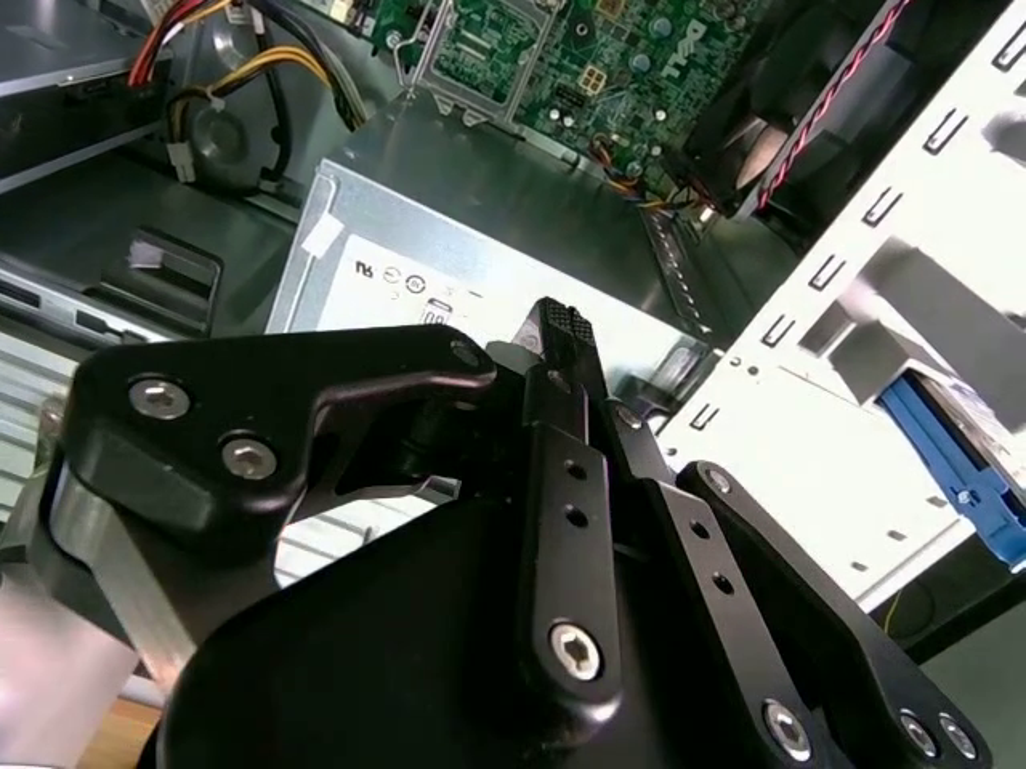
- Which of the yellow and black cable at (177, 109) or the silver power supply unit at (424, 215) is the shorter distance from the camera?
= silver power supply unit
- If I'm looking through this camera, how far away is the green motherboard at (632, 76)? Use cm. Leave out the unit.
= 29.7
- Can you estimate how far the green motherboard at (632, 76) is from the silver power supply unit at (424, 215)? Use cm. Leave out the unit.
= 16.0
